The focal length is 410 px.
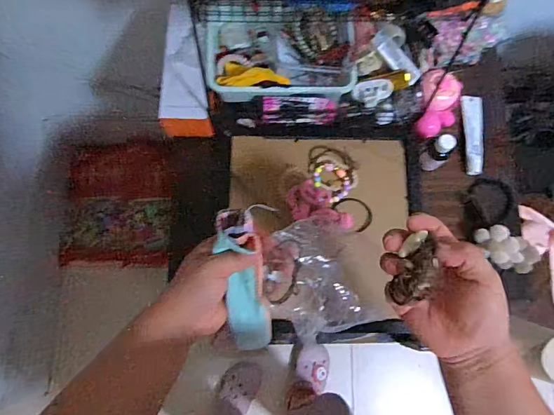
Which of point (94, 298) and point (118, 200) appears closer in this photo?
point (94, 298)

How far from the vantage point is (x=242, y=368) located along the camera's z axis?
3.633ft

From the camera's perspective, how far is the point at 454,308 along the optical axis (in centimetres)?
32.7

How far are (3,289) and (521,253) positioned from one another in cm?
69.7

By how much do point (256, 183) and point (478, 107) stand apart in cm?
34.0

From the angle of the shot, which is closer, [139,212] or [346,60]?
[346,60]

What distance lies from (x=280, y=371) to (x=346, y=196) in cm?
75.6

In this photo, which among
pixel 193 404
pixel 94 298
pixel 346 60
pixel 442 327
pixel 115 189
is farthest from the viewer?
pixel 193 404

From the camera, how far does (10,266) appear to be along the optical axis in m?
0.59

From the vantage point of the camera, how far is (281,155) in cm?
55.2

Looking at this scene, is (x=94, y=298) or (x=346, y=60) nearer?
(x=346, y=60)

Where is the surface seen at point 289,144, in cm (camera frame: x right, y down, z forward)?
(1.8, -8.6, 55.9)

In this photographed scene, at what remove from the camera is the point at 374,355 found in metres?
1.16

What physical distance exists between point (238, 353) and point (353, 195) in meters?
0.74

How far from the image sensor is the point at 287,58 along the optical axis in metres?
0.57

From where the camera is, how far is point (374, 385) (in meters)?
1.14

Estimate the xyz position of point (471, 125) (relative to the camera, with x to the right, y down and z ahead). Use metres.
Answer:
(0.278, -0.117, 0.581)

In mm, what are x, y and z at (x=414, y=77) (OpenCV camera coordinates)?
(177, -168, 526)

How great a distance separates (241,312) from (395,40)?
15.72 inches

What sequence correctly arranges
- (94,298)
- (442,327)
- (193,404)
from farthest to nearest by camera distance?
(193,404), (94,298), (442,327)

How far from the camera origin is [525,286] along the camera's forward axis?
818 millimetres

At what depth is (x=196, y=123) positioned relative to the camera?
552 mm
